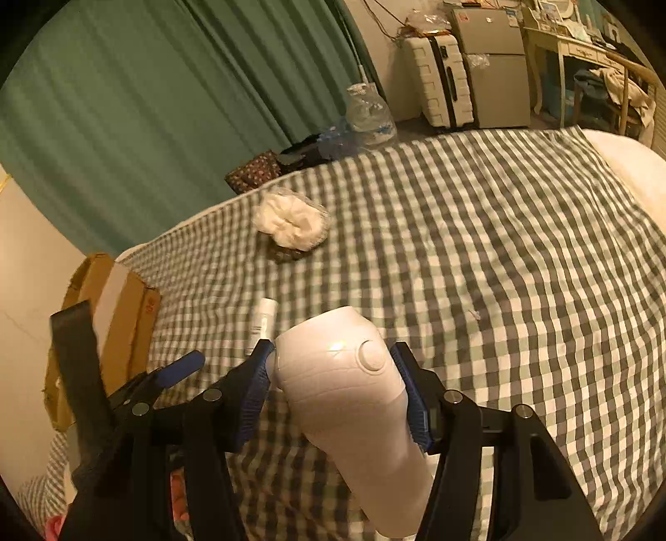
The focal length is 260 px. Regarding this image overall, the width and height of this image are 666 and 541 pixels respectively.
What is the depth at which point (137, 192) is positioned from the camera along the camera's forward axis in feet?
2.411

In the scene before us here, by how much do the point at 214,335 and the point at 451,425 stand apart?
273 mm

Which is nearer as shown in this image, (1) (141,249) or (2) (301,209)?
(2) (301,209)

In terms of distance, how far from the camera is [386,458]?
3.36 inches

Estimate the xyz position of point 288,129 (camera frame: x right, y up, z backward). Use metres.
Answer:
(-0.337, 1.103, -1.656)

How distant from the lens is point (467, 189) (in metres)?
0.230

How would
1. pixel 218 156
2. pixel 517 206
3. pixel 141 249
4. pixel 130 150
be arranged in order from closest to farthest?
pixel 517 206 < pixel 141 249 < pixel 130 150 < pixel 218 156

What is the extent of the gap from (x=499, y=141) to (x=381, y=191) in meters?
0.176

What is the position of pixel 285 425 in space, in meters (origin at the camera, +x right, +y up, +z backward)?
(-0.040, -0.122, -0.186)

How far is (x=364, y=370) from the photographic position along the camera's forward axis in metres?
0.082

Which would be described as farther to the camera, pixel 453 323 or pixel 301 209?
pixel 301 209

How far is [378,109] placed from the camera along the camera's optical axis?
107.1 cm

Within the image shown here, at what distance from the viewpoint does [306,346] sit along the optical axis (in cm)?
9.0

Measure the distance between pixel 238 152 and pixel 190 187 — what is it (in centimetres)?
54.6

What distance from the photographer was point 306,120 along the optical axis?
1626 millimetres

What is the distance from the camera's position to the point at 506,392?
0.134m

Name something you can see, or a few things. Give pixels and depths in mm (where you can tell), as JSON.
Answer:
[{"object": "white hair dryer", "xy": [354, 399], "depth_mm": 80}, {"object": "bracelet", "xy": [287, 254]}, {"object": "tube", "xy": [262, 324], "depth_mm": 232}, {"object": "scrunchie", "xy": [291, 222], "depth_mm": 269}]

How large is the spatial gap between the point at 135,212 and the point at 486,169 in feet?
3.455
